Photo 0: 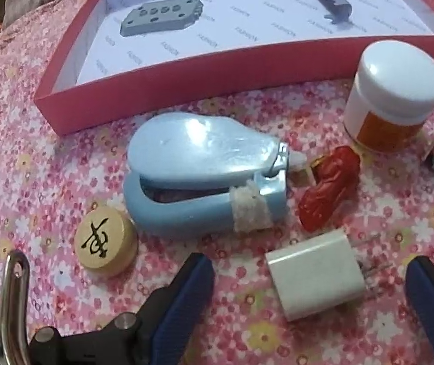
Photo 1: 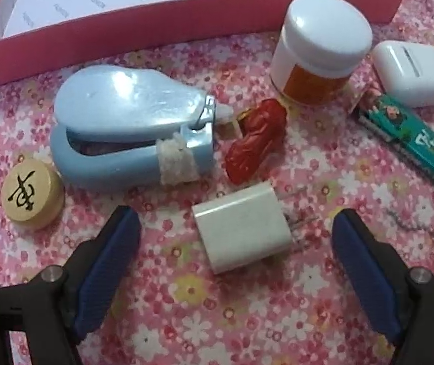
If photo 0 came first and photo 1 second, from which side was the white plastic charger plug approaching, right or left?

Right

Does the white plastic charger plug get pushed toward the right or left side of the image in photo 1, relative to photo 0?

Left

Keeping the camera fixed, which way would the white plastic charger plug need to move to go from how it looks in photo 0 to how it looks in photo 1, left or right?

Left

